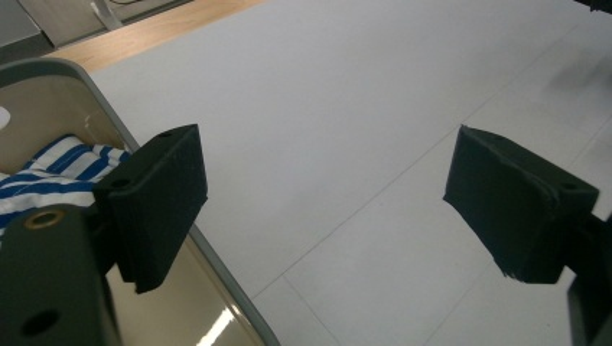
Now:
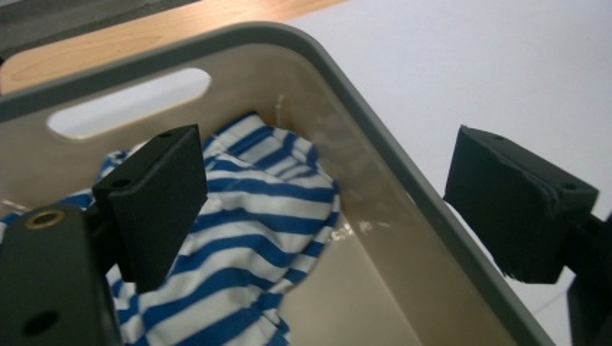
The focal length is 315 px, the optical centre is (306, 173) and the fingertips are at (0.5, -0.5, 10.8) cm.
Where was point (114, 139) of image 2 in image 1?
out of view
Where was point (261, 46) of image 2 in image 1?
[48, 78]
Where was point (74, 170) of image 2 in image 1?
out of view
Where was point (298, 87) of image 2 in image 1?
[91, 107]
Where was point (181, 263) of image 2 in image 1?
out of view
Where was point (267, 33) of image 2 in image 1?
[47, 67]
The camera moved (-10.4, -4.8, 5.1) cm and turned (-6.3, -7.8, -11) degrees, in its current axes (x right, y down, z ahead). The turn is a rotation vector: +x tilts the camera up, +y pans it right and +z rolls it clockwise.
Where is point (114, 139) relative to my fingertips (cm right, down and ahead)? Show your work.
Same point in image 1: out of view, so can't triangulate
Estimated depth ≈ 17.4 cm
Right of the camera = (x - centre x) × depth / focal length = (114 - 306) × 17.4 / 315 = -10.6 cm
Down from the camera = (y - centre y) × depth / focal length = (139 - 173) × 17.4 / 315 = -1.9 cm
From the fingertips = (right, down, depth) - fingertips = (-10.6, -1.9, 17.4) - (0.5, -0.5, 10.8) = (-11.1, -1.4, 6.6) cm
Between the fingers? no
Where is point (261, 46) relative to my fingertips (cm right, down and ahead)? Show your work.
Same point in image 1: (48, 78)
Lens distortion: small
Corrected for the turn = (48, 78) rotated by (6.3, 7.8, 11) degrees = (127, 7)
Shift in x = 127 - 261 = -134 px
Pixels from centre = 127 - 306 = -179 px
Depth = (focal length × move right - pixels from centre × move ahead) / shift = (315 × (-10.4) - (-179) × 5.1) / (-134) = (-3276 - (-912.9)) / (-134) = -2363.1 / (-134) = 17.6 cm
Right of the camera = (x - centre x) × depth / focal length = (261 - 306) × 17.6 / 315 = -2.5 cm
Down from the camera = (y - centre y) × depth / focal length = (46 - 173) × 17.6 / 315 = -7.1 cm
From the fingertips = (right, down, depth) - fingertips = (-2.5, -7.1, 17.6) - (0.5, -0.5, 10.8) = (-3.0, -6.6, 6.8) cm
Between the fingers? no
